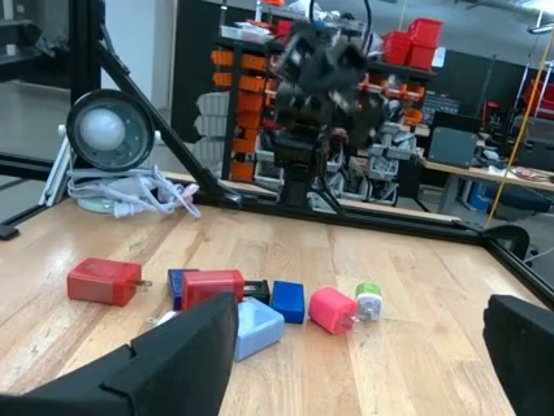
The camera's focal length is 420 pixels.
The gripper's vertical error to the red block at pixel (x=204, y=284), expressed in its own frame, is 12.7 cm down.
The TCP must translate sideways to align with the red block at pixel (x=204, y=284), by 11.7 cm to the left.
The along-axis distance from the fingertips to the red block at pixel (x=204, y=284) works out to 25.8 cm.
